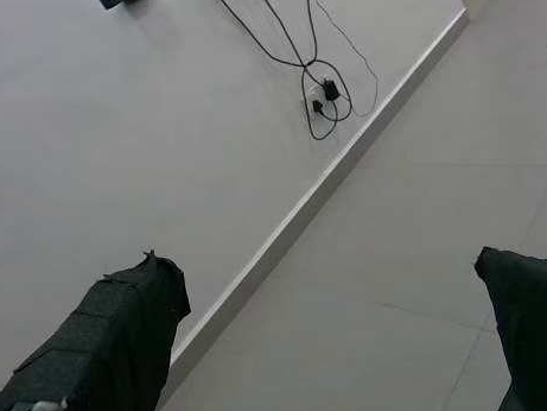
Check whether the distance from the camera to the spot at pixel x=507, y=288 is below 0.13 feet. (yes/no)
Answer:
No
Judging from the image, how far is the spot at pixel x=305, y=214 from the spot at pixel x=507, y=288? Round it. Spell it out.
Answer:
Five feet
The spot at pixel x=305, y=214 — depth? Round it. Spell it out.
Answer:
Five feet
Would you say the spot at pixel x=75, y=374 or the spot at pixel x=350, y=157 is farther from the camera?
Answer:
The spot at pixel x=350, y=157
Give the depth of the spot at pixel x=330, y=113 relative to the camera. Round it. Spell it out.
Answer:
Five feet
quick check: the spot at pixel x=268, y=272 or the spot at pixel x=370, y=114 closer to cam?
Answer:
The spot at pixel x=268, y=272
